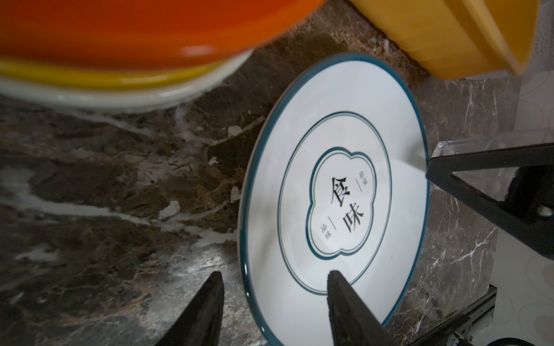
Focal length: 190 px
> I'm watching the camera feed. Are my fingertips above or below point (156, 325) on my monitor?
above
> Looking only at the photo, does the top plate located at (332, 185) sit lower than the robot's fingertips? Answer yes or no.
no
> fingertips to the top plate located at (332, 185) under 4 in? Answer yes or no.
yes
